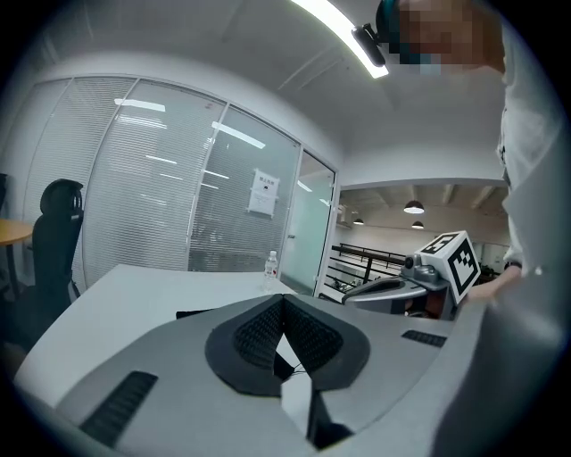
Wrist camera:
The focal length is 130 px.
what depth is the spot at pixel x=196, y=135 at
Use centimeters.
100.2 centimeters

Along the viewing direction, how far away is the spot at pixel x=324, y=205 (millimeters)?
2241 millimeters

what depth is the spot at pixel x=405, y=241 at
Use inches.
116.7 inches

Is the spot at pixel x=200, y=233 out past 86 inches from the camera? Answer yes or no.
No

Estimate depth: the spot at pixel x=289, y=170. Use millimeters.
1671 millimeters

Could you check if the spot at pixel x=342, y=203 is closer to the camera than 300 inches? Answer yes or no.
Yes

